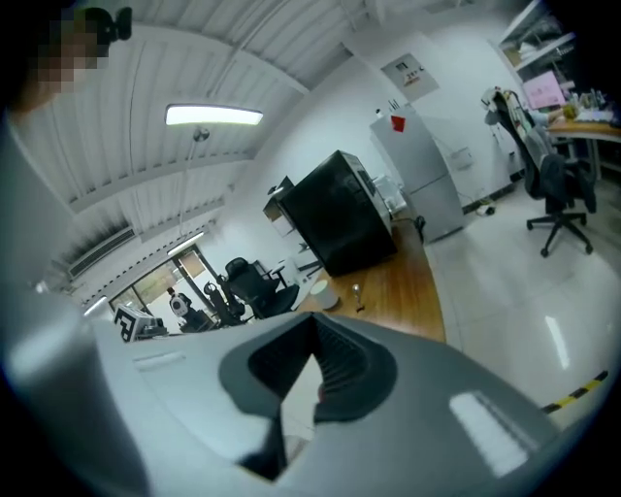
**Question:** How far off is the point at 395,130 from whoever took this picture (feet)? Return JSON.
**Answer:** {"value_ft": 4}

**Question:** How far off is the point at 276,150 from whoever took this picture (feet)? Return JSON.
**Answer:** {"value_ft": 8}

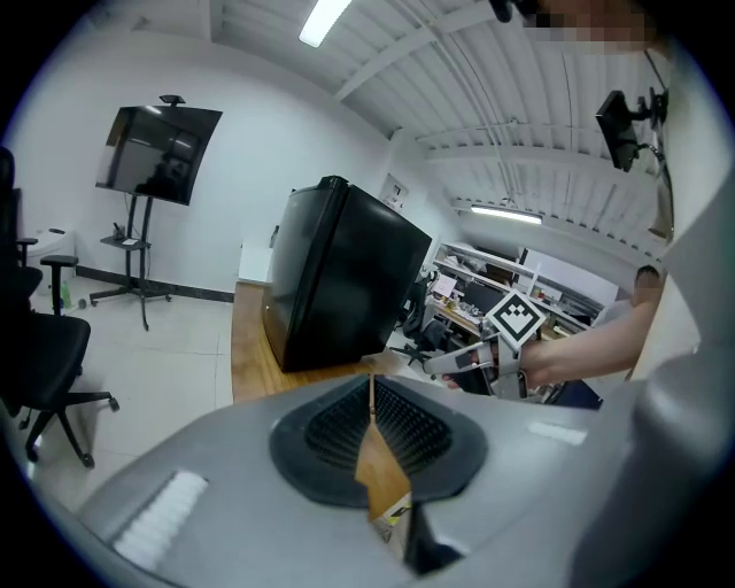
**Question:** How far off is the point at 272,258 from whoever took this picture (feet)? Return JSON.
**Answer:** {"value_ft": 2}

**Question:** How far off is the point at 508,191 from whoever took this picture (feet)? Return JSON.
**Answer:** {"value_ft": 6}

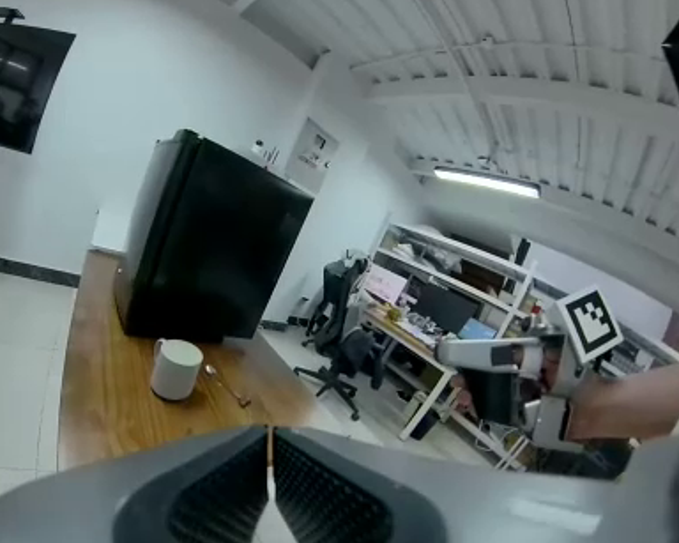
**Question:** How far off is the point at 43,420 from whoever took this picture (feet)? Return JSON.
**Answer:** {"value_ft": 2}

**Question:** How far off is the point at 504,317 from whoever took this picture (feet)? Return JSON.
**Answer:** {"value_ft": 13}

